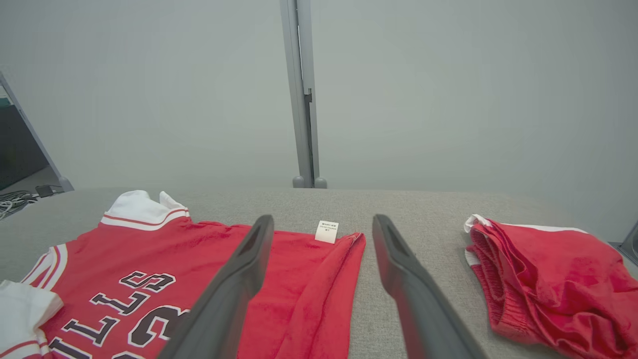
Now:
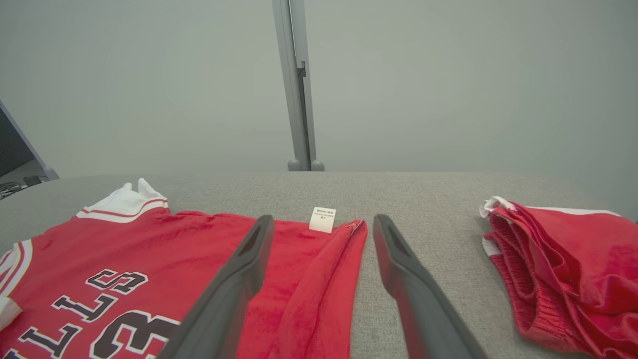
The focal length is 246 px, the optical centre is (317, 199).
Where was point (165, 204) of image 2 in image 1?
[187, 214]
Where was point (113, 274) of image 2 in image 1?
[144, 275]
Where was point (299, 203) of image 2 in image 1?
[306, 217]
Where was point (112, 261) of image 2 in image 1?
[141, 263]
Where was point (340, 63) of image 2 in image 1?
[343, 90]
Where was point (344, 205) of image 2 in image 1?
[346, 220]
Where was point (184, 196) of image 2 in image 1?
[202, 208]
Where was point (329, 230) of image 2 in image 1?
[332, 241]
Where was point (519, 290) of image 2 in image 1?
[493, 294]
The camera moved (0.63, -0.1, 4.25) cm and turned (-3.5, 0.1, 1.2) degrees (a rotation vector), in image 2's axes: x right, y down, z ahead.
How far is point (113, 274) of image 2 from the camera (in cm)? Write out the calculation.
Match in image 1: (144, 275)
Lens distortion: small
With the camera's turn undone = (144, 275) rotated by (3.5, -0.1, -1.2) degrees = (148, 262)
Parallax in x = 148 - 113 = 35 px
Pixels from centre = 148 - 317 = -169 px
Depth = (focal length * move right - pixels from centre * move ahead) / parallax = (246 * 0.63 - (-169) * 4.25) / 35 = (154.98 - (-718.25)) / 35 = 873.23 / 35 = 24.9 cm
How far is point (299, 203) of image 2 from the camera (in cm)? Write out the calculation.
Match in image 1: (306, 217)
Lens distortion: small
With the camera's turn undone = (306, 217) rotated by (3.5, -0.1, -1.2) degrees = (306, 202)
Parallax in x = 306 - 299 = 7 px, too small to triangulate
Depth: about 33.0 cm
